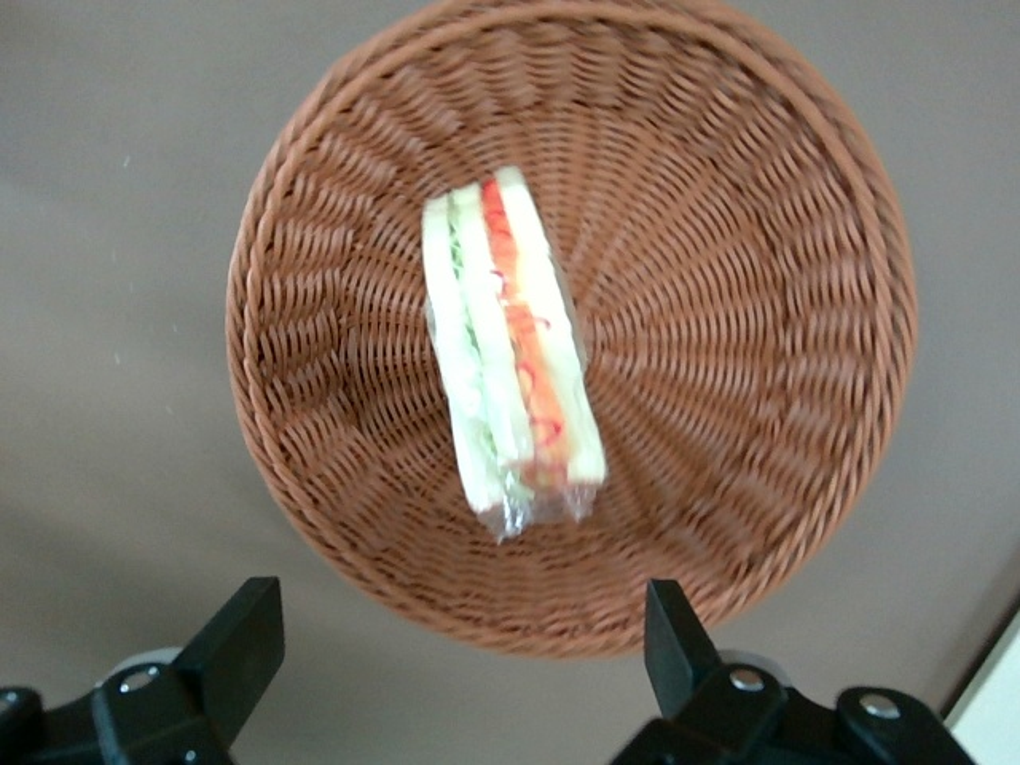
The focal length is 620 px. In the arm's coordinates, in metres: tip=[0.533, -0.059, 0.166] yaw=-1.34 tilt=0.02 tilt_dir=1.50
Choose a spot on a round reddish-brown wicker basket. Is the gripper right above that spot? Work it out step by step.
Round reddish-brown wicker basket: at (713, 192)
Going straight down, the gripper lands at: (495, 439)
Gap right in the picture ≈ 0.106 m
Gap up in the picture ≈ 0.122 m
Picture right, in the arm's axes = (cos(yaw), sin(yaw)) = (cos(-1.34), sin(-1.34)) = (0.229, -0.973)
Picture up, in the arm's axes = (-sin(yaw), cos(yaw)) = (0.973, 0.229)
Move = gap right × picture right + gap up × picture up = 0.106 × (0.229, -0.973) + 0.122 × (0.973, 0.229) = (0.143, -0.075) m
Target = tip + move = (0.533, -0.059) + (0.143, -0.075) = (0.676, -0.134) m
Length of the move = √(0.143² + (-0.075)²) = 0.161 m
Lined up (within 0.02 m)? 0.161 ≥ 0.02, so no
